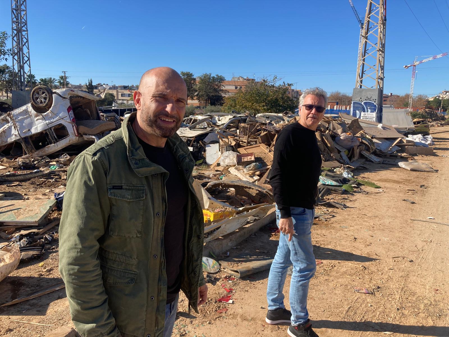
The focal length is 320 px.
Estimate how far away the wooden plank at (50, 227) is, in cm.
541.4
